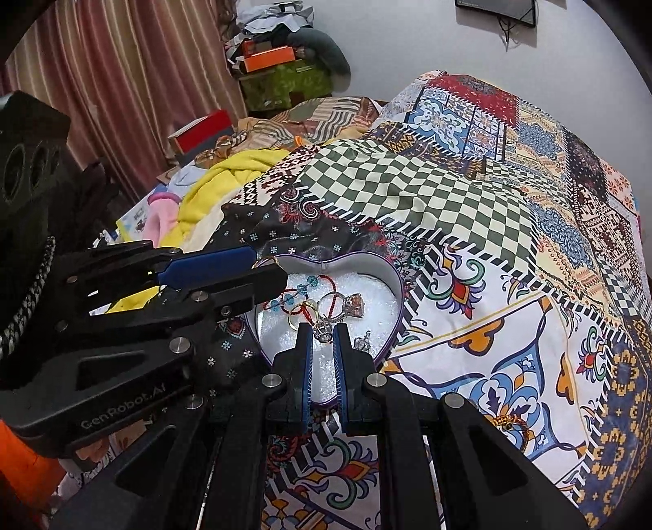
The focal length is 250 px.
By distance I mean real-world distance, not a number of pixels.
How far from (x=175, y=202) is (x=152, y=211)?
2.73 inches

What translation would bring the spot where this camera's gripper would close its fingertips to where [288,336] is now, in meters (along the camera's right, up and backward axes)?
(-0.018, -0.004, -0.017)

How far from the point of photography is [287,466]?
116mm

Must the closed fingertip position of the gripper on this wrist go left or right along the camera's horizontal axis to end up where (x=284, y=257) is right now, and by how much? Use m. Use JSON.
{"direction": "left", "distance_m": 0.023}

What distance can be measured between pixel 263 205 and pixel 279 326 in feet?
0.462

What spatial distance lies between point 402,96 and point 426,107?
118 mm

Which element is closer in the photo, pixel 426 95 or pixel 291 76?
pixel 426 95

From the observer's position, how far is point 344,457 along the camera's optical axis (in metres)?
0.119

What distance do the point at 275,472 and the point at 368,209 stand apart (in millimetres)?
221

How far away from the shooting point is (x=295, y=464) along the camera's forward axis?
0.117 metres

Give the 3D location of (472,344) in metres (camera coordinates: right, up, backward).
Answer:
(0.103, -0.050, -0.140)

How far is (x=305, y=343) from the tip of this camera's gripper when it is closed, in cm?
2.9

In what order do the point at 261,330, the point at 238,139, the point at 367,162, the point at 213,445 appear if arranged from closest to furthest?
the point at 213,445, the point at 261,330, the point at 367,162, the point at 238,139

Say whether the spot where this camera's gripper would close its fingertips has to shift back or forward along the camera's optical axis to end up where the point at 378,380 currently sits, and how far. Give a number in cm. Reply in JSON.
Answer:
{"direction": "back", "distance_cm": 5.4}

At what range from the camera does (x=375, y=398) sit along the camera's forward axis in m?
0.070

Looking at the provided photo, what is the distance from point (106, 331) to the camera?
61 millimetres

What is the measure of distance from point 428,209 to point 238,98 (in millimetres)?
1712

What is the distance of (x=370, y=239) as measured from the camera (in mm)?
199

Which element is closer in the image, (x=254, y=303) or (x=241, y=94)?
(x=254, y=303)

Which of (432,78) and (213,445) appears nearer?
(213,445)

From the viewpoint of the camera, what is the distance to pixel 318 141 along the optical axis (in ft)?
2.484

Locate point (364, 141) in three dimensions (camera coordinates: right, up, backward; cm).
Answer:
(6.7, 18.3, -32.3)

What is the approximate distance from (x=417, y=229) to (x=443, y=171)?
10.3 centimetres

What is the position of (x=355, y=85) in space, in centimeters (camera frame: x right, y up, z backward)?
(24.5, 119.9, -131.4)

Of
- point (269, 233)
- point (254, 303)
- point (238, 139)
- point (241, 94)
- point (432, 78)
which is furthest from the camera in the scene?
point (241, 94)

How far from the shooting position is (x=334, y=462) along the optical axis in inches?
4.61

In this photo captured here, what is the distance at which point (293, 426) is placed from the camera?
0.065 m
